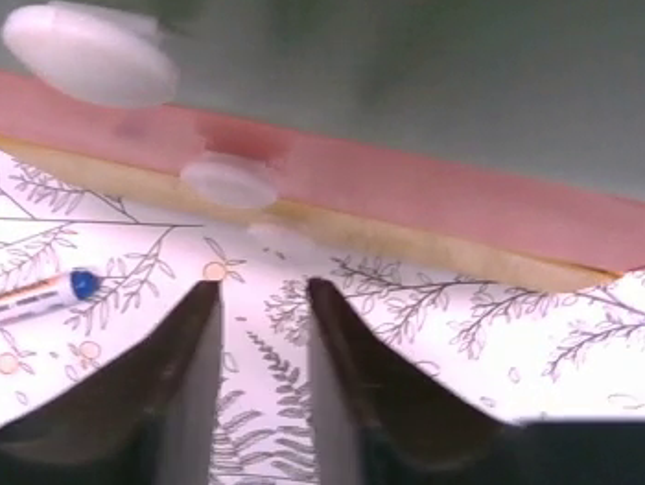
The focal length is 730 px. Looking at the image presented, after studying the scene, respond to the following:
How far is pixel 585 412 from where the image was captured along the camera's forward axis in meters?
0.25

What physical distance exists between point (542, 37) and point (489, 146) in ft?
0.11

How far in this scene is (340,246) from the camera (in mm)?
261

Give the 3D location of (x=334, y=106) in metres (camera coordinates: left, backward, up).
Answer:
(-0.002, -0.099, 0.019)

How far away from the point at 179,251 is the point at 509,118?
0.652 feet

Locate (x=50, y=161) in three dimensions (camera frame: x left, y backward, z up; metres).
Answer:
(0.083, -0.215, 0.025)

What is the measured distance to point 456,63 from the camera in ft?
0.26

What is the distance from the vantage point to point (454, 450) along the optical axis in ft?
0.23

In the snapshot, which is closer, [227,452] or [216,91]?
[216,91]

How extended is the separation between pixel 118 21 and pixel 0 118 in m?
0.10

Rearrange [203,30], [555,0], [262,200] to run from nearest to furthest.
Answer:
[555,0] → [203,30] → [262,200]

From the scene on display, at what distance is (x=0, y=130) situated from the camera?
181 millimetres

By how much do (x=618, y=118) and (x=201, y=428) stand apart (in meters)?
0.08

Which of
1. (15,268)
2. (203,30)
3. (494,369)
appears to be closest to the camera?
(203,30)

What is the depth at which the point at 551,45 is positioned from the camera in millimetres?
70

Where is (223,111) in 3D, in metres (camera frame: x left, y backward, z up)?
(0.016, -0.116, 0.021)

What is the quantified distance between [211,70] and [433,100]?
3.1 cm

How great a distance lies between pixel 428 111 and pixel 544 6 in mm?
31

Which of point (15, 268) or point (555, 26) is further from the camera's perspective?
point (15, 268)

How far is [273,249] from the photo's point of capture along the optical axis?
27.0 cm

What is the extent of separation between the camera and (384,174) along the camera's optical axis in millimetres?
135

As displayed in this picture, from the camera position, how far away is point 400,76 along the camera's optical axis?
0.09 m

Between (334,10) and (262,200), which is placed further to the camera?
(262,200)
